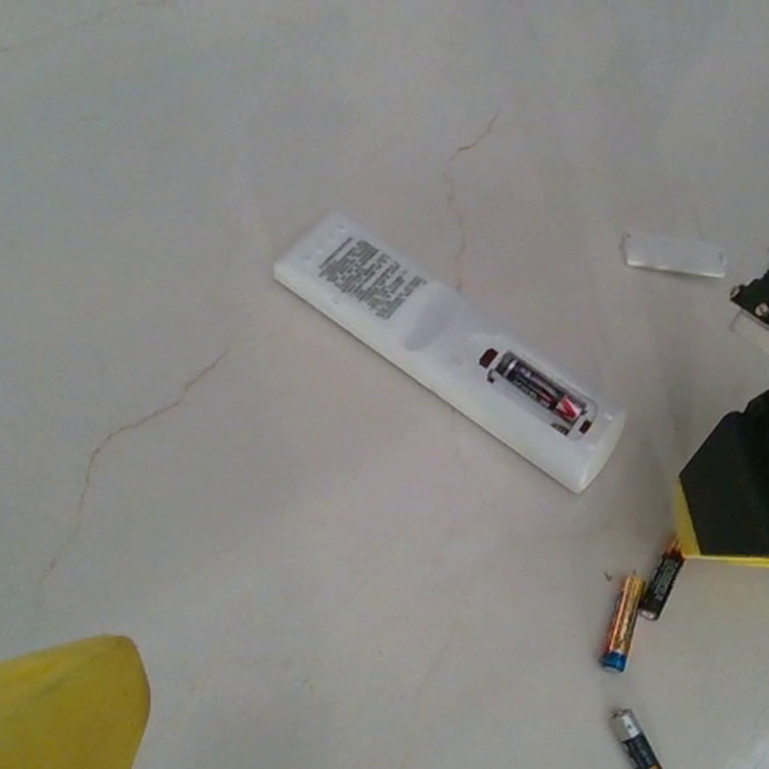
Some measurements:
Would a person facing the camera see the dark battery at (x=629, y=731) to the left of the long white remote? yes
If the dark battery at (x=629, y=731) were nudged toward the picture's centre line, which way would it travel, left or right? left
